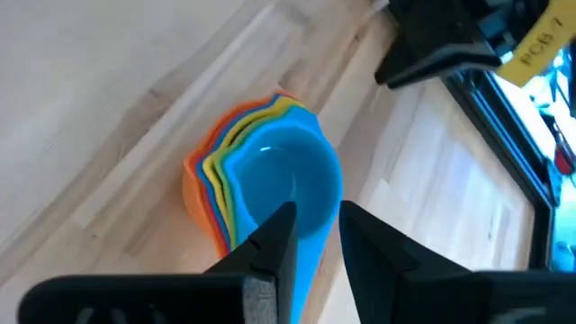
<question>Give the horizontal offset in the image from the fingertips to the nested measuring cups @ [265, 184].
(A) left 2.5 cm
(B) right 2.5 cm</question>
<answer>(A) left 2.5 cm</answer>
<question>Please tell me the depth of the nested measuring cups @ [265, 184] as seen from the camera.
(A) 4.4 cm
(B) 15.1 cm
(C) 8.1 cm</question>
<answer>(B) 15.1 cm</answer>
